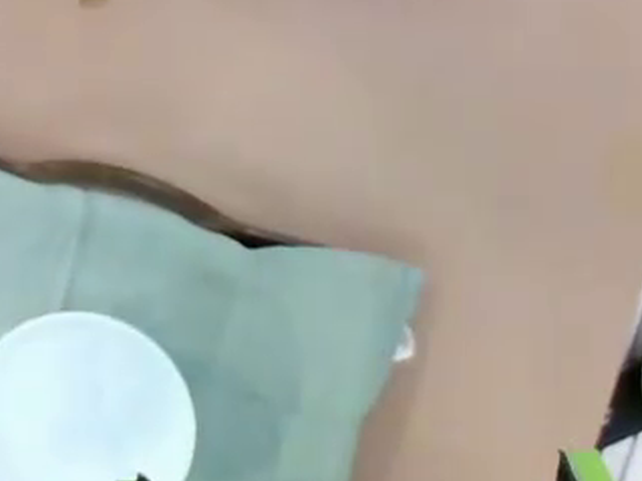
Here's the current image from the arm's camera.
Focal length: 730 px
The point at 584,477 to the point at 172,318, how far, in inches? About 12 inches
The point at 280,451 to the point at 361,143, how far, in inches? About 7 inches
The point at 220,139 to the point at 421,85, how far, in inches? About 5 inches
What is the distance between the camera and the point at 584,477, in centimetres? About 12 centimetres
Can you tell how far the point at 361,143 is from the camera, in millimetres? About 398 millimetres
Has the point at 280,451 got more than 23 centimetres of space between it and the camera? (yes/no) Yes
